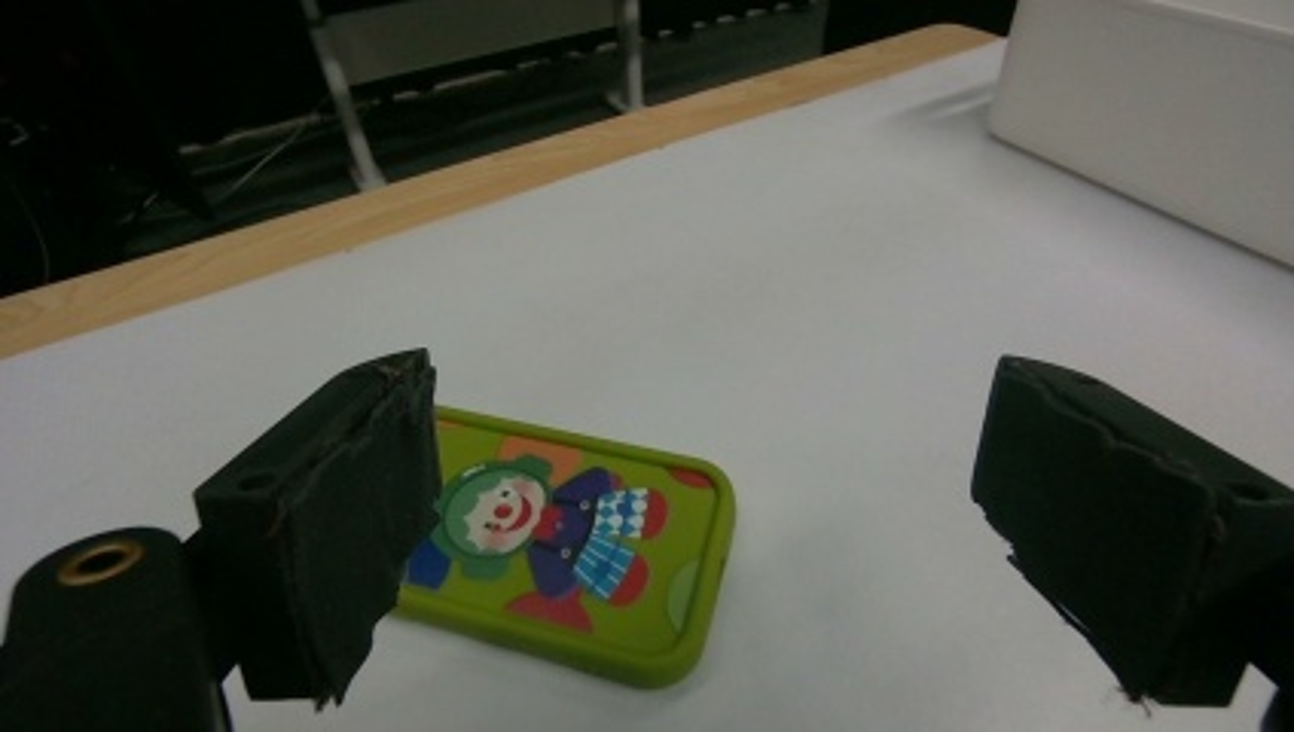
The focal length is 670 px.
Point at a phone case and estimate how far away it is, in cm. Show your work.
Position in the image: (569, 562)
Endpoints: (546, 657), (591, 439)
Span in the image = √((591 − 546)² + (657 − 439)²) = 223 px
Real span ≈ 7.4 cm
Distance from the camera = focal length × real span ÷ span in the image = 670 × 7.4 ÷ 223 = 22.2 cm
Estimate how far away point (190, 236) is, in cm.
149.5
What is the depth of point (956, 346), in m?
0.285
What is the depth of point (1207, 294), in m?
0.304
